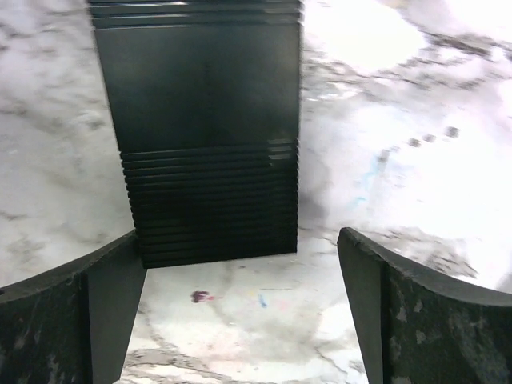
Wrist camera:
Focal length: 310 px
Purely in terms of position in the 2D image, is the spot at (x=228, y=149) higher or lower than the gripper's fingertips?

higher

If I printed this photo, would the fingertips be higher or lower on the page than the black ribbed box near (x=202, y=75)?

lower

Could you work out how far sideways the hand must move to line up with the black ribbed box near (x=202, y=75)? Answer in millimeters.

13 millimeters left

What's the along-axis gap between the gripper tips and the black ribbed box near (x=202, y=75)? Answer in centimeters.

1.4 centimeters

